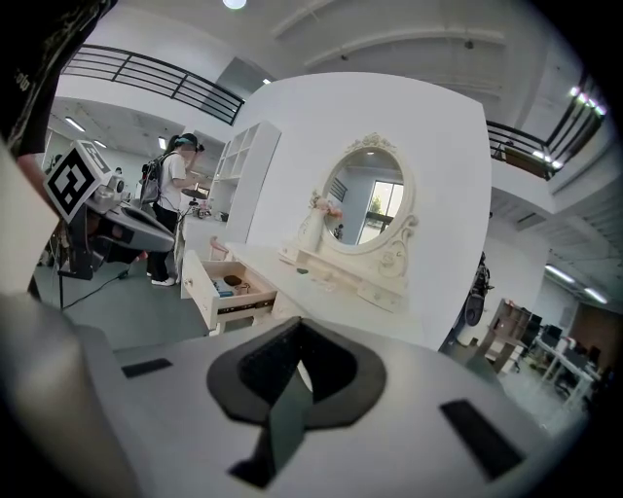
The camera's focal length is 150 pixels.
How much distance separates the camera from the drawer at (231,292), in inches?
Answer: 22.0 in
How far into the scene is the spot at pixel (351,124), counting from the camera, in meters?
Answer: 0.793 m
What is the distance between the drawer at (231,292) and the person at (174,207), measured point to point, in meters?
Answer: 1.184 m
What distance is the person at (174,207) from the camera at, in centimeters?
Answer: 108.0 cm
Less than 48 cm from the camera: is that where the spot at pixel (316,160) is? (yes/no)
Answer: No
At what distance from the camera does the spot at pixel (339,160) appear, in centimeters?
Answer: 81.8 cm
